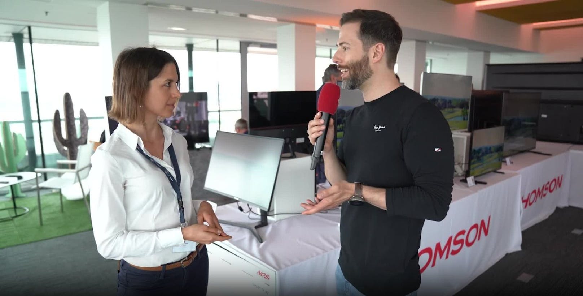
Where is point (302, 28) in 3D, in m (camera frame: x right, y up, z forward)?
(0.18, 1.93, 6.06)

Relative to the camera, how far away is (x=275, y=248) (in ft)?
5.90

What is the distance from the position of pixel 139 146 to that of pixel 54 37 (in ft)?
22.4

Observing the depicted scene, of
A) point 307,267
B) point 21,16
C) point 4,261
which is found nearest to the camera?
point 307,267

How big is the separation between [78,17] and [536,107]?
6.23 meters

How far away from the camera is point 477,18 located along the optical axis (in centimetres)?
749

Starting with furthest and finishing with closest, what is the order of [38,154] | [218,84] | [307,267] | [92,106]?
[218,84]
[92,106]
[38,154]
[307,267]

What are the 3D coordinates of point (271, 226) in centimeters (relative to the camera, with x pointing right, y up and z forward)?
(-11, -43, 206)

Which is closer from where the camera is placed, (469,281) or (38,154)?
(469,281)

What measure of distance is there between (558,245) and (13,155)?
21.3ft

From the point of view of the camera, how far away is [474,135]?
2.99m

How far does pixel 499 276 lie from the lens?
2.92 metres

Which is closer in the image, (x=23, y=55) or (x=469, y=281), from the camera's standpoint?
(x=469, y=281)

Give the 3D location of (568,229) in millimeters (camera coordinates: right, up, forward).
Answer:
(2944, -862, 3986)

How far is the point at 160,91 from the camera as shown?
1.24 metres

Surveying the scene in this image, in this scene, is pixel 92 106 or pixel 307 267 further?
pixel 92 106

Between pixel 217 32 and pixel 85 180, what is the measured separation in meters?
4.08

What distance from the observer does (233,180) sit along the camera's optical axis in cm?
195

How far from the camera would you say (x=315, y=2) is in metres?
4.74

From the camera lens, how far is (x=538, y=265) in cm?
312

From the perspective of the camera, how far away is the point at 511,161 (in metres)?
3.89

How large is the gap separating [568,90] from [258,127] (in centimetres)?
484

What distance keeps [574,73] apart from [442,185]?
566 centimetres
